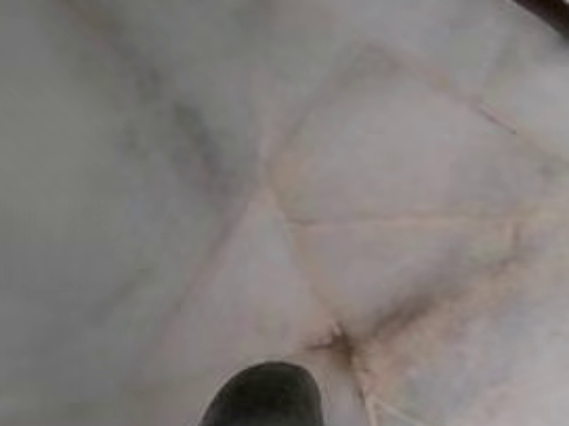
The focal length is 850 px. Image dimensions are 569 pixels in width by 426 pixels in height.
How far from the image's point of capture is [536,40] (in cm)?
69.4

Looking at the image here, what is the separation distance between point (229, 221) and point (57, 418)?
0.652 ft

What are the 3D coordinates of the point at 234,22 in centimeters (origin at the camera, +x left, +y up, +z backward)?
(3.8, 15.4, -71.7)

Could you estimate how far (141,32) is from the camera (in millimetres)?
723

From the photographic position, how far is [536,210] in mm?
658

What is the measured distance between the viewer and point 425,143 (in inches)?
26.69

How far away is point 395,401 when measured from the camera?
0.630 m

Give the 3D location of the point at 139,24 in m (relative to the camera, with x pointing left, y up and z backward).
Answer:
(0.115, 0.152, -0.725)

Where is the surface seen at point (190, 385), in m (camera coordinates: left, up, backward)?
(0.071, -0.132, -0.649)

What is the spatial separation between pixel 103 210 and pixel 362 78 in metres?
0.230

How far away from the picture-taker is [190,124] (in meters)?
0.699

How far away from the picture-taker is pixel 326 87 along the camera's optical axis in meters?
0.696

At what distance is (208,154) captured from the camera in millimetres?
691

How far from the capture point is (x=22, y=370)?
665 millimetres

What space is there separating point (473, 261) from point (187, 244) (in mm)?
223

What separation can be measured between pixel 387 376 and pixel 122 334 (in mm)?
206

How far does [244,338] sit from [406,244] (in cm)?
14.5

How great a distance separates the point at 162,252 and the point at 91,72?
162 millimetres
